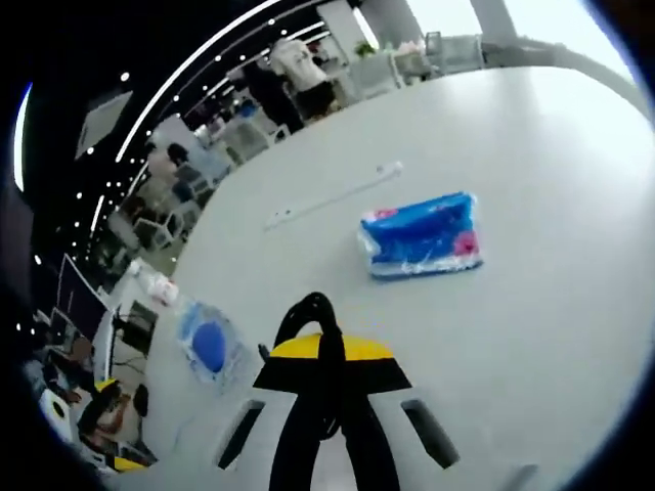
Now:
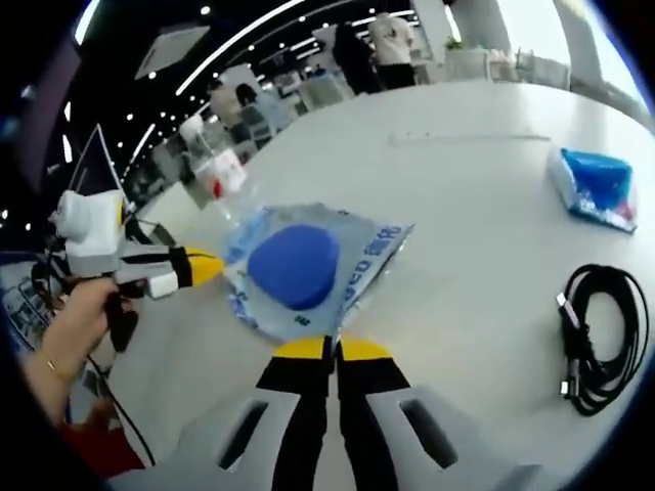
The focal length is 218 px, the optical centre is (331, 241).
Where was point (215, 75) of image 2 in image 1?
[148, 133]
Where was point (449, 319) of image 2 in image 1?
hidden
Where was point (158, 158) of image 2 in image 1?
[114, 226]
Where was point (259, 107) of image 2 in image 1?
[192, 165]
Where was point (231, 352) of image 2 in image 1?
[198, 395]
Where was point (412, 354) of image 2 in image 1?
hidden
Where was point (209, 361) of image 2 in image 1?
[190, 402]
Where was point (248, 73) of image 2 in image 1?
[178, 123]
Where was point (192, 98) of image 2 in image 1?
[133, 160]
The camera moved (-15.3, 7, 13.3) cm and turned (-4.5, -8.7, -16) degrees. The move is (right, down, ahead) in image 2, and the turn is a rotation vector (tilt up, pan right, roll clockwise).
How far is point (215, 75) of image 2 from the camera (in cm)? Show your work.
Same point in image 1: (148, 133)
Lens distortion: too large to triangulate
Depth by eye ≈ 350.2 cm
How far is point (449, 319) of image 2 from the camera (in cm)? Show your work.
Same point in image 1: hidden, so can't triangulate
Depth by eye ≈ 11.8 cm
